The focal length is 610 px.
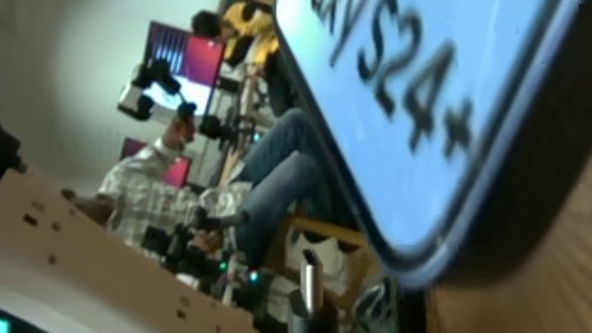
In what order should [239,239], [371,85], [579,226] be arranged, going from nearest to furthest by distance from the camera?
[371,85] → [579,226] → [239,239]

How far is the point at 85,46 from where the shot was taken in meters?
3.920

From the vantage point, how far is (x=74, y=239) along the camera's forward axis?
34.2cm

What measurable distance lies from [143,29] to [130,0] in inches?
7.30

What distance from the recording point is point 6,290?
32.7cm

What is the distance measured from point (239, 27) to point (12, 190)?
350.5cm

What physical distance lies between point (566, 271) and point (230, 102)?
2.786 m

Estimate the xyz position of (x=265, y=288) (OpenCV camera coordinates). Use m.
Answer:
(-0.085, 0.357, 1.799)

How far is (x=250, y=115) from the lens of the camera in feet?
9.224

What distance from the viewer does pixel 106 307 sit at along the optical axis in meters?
0.346

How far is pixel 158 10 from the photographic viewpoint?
12.577 ft

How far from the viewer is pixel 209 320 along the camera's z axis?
15.53 inches

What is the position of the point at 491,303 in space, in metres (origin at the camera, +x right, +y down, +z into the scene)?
(0.137, 0.096, 0.419)

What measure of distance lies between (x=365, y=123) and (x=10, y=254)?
30.0 centimetres

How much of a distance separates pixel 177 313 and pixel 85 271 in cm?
6.7

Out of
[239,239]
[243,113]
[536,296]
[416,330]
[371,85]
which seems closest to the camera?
[371,85]

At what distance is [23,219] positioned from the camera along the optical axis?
325 millimetres

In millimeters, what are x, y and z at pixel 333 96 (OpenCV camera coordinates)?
(4, -8, 67)

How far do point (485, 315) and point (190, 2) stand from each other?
3653 mm

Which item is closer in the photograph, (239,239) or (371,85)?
(371,85)

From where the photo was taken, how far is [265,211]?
1929 mm

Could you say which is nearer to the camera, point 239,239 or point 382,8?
point 382,8
